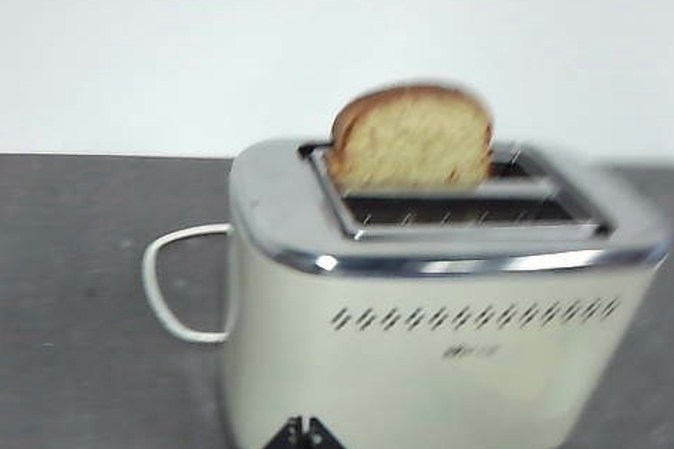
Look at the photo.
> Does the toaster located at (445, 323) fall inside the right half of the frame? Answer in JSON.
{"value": "yes"}
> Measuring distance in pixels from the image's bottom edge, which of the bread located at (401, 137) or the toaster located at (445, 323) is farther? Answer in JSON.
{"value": "the bread"}
